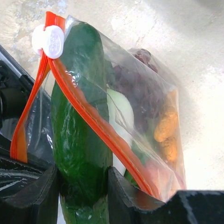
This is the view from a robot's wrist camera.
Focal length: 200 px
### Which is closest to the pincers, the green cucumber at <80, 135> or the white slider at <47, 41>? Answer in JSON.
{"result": "green cucumber"}

